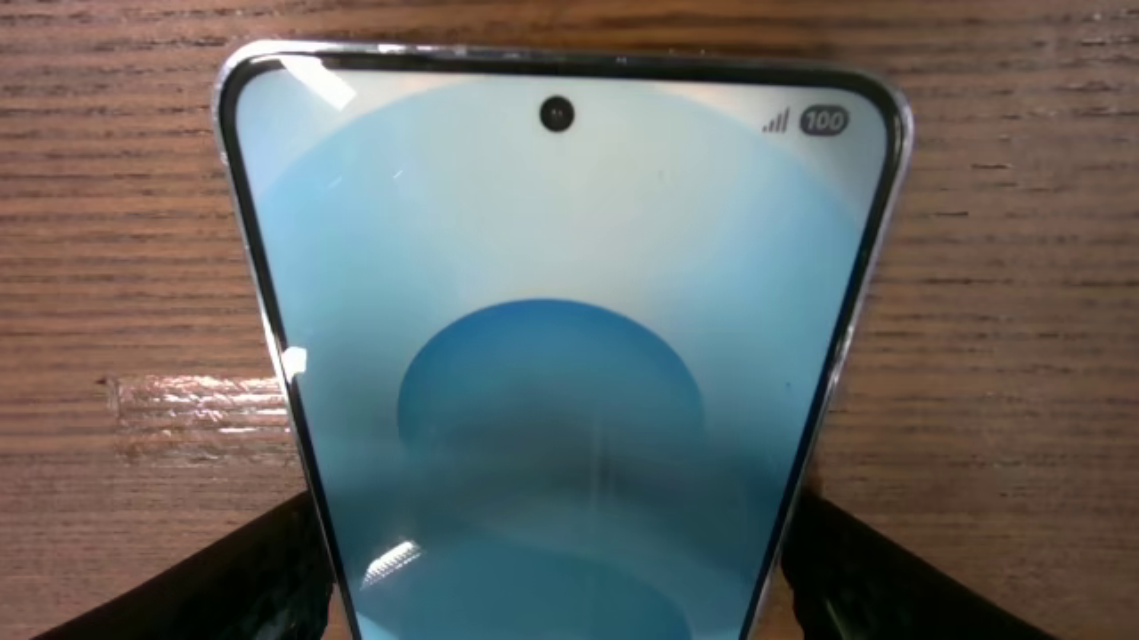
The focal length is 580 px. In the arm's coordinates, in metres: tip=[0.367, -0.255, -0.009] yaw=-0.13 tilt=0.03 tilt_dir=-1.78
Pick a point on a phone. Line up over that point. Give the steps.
Phone: at (563, 232)
Spot straight below the gripper: (564, 525)
Gap right in the picture ≈ -0.001 m
Gap up in the picture ≈ 0.053 m
Picture right, in the arm's axes = (cos(yaw), sin(yaw)) = (cos(-0.13), sin(-0.13)) = (0.992, -0.130)
Picture up, in the arm's axes = (-sin(yaw), cos(yaw)) = (0.130, 0.992)
Move = gap right × picture right + gap up × picture up = -0.001 × (0.992, -0.130) + 0.053 × (0.130, 0.992) = (0.006, 0.053) m
New position = tip + move = (0.367, -0.255) + (0.006, 0.053) = (0.373, -0.202) m
Distance to move = √(0.006² + 0.053²) = 0.053 m
Lined up already (within 0.02 m)? 0.053 ≥ 0.02, so no
